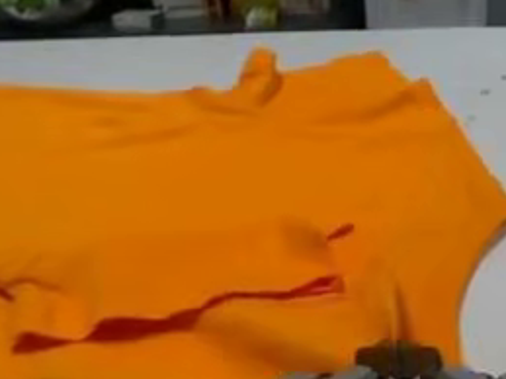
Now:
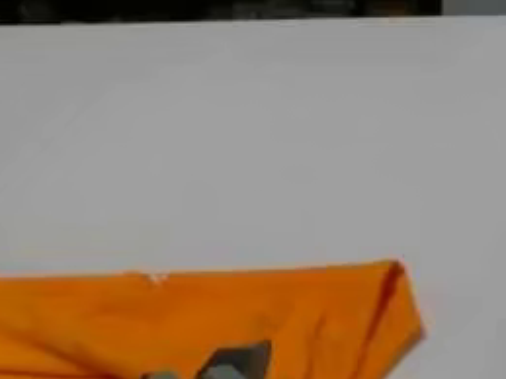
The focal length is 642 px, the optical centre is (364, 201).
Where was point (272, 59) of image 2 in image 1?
[171, 67]
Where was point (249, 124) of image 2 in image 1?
hidden
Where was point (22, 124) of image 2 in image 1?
out of view
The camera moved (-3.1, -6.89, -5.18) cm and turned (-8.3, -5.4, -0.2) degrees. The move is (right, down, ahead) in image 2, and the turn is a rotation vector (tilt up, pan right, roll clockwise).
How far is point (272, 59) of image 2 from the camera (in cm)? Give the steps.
Same point in image 1: (171, 67)
Lens distortion: small
With the camera's turn undone = (171, 67) rotated by (8.3, 5.4, 0.2) degrees = (230, -30)
Parallax in y = -30 - 59 = -89 px
Pixels from centre = -30 - 201 = -231 px
Depth = (focal length * move down - pixels from centre * move ahead) / parallax = (642 * (-6.89) - (-231) * (-5.18)) / (-89) = (-4423.38 - 1196.58) / (-89) = -5619.96 / (-89) = 63.1 cm
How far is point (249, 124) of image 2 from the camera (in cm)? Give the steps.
Same point in image 1: hidden, so can't triangulate
Depth ~ 54.6 cm
